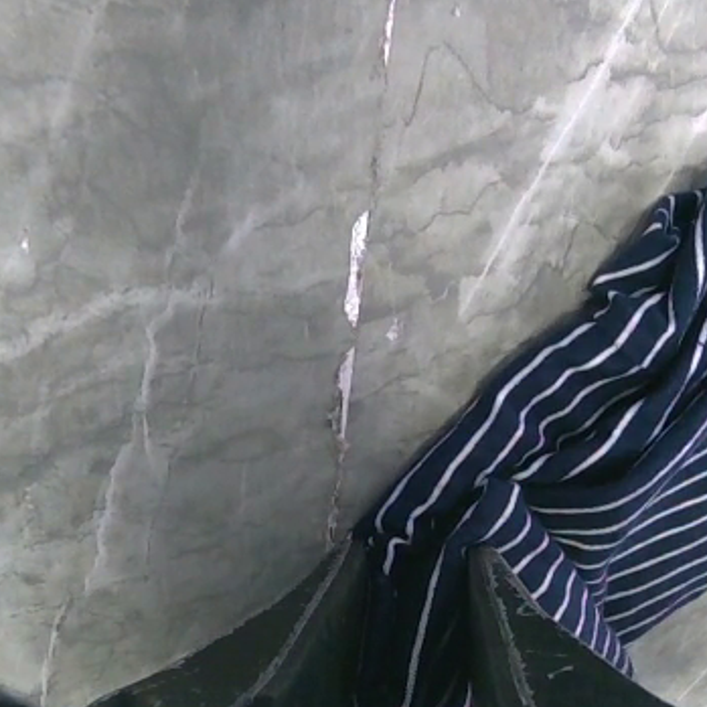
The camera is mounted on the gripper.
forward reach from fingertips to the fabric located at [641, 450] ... 27 millimeters.
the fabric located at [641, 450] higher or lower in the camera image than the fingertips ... Higher.
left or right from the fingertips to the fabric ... Right.
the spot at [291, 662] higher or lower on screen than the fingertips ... Lower.
